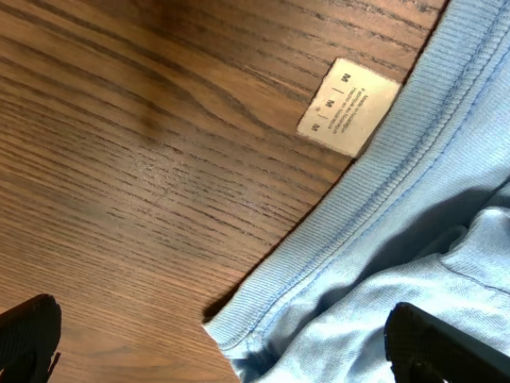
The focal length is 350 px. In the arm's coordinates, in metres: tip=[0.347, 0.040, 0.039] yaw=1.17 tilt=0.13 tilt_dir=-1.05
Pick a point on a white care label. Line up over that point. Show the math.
White care label: pixel (355, 97)
Spot straight below the gripper: (233, 214)
Gap right in the image ≈ 0.037 m
Gap up in the image ≈ 0.047 m
Image right, in the arm's axes = (cos(yaw), sin(yaw)) = (cos(1.17), sin(1.17)) = (0.390, 0.921)
Image up, in the arm's axes = (-sin(yaw), cos(yaw)) = (-0.921, 0.390)
Move = gap right × image right + gap up × image up = 0.037 × (0.390, 0.921) + 0.047 × (-0.921, 0.390) = (-0.029, 0.052) m
Target = tip + move = (0.347, 0.040) + (-0.029, 0.052) = (0.318, 0.092) m
Length of the move = √((-0.029)² + 0.052²) = 0.060 m
Lined up before the move (within 0.02 m)? 0.060 ≥ 0.02, so no
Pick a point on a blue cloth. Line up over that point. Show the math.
Blue cloth: pixel (432, 233)
Spot straight below the gripper: (233, 214)
Gap right in the image ≈ 0.078 m
Gap up in the image ≈ -0.005 m
Image right, in the arm's axes = (cos(yaw), sin(yaw)) = (cos(1.17), sin(1.17)) = (0.390, 0.921)
Image up, in the arm's axes = (-sin(yaw), cos(yaw)) = (-0.921, 0.390)
Move = gap right × image right + gap up × image up = 0.078 × (0.390, 0.921) + (-0.005) × (-0.921, 0.390) = (0.035, 0.070) m
Target = tip + move = (0.347, 0.040) + (0.035, 0.070) = (0.382, 0.110) m
Length of the move = √(0.035² + 0.070²) = 0.078 m
Lined up before the move (within 0.02 m)? 0.078 ≥ 0.02, so no
